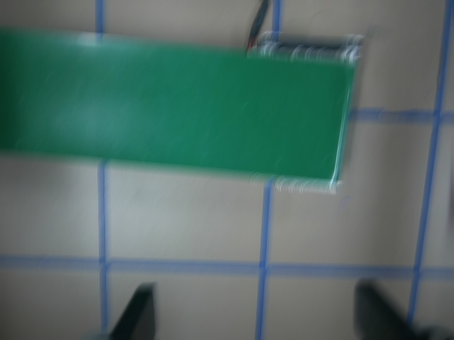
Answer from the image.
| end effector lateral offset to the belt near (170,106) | left: 8.4 cm |
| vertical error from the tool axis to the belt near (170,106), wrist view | up: 11.3 cm |
